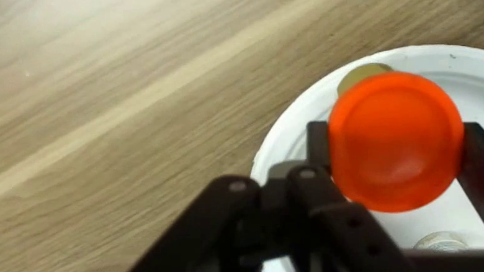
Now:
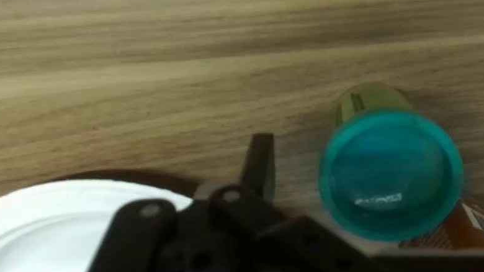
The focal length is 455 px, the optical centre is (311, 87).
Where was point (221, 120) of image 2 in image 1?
out of view
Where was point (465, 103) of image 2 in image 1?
out of view
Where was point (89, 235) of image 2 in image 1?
hidden
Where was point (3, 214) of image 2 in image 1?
[297, 116]
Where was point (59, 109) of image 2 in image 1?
[303, 30]
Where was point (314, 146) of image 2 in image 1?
out of view
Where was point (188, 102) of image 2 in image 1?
out of view
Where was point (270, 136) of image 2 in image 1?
on the gripper
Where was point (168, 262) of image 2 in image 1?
on the gripper
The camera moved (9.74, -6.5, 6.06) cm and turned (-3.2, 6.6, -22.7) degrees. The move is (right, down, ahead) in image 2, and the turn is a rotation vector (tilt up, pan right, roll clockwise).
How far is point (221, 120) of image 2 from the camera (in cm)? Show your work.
Match in image 1: out of view, so can't triangulate
Estimated depth ≈ 21.2 cm
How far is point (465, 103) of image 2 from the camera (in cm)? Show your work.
Match in image 1: out of view, so can't triangulate
Estimated depth ≈ 20.9 cm
